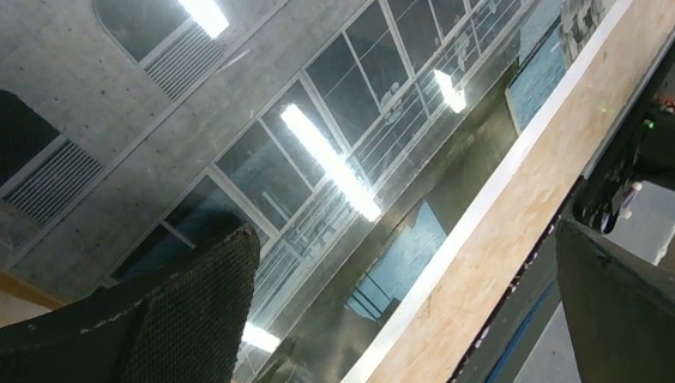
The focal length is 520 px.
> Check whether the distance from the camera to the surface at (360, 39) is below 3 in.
No.
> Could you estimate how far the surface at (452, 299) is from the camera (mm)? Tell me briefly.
Measured from the camera, the surface at (452, 299) is 294 mm away.
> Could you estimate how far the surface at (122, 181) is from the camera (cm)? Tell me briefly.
Seen from the camera, the surface at (122, 181) lies at a depth of 12.5 cm.
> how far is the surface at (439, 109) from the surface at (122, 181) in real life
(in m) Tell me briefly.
distance from the surface at (122, 181) to the surface at (439, 109) is roughly 0.120 m
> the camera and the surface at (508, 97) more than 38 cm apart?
No.
